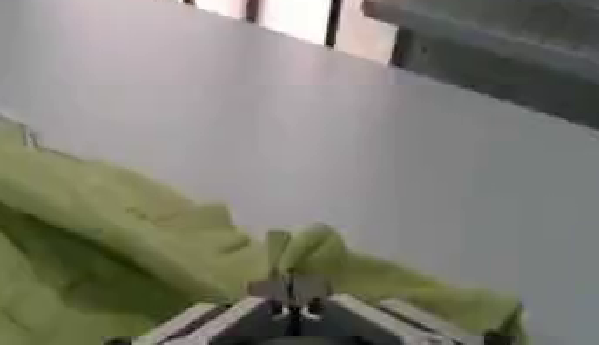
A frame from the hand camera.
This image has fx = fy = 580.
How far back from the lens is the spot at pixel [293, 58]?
Around 66.5 centimeters.
